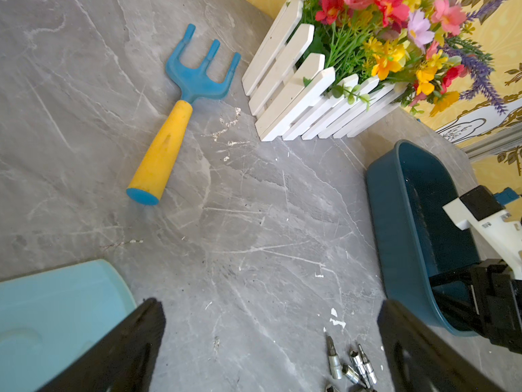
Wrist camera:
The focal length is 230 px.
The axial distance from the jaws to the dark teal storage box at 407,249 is 6.0 inches.
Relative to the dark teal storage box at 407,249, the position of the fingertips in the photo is lower.
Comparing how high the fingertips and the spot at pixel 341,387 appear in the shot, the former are higher.
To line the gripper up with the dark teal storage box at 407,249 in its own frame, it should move 6.8 inches to the right and 4.2 inches down.
